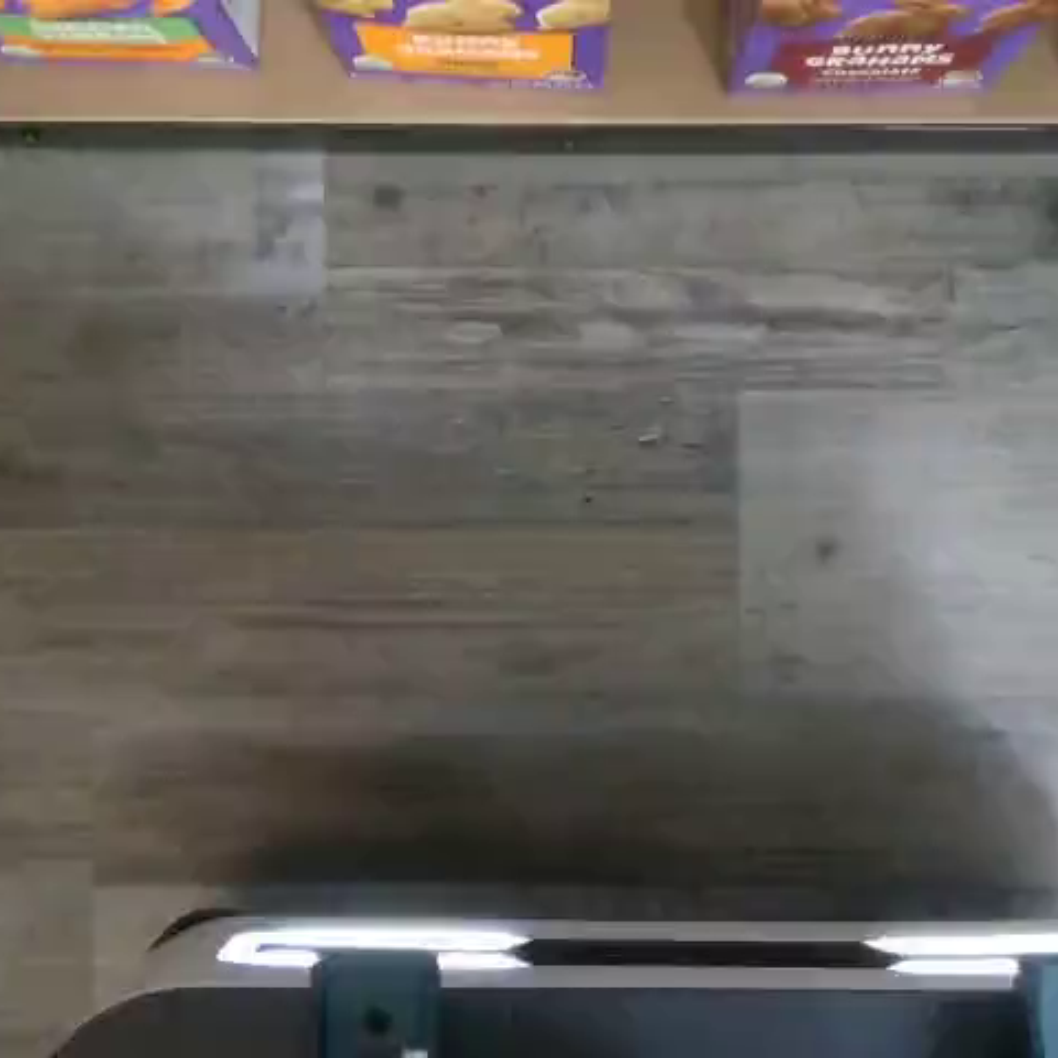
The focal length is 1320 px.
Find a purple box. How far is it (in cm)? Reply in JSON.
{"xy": [873, 47], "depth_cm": 64.6}
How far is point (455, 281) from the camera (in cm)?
79.6
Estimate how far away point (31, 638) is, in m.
0.805
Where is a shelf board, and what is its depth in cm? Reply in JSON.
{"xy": [677, 100], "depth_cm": 72.4}
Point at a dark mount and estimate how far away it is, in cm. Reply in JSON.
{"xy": [378, 1006], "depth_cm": 48.8}
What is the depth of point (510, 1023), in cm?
50.0
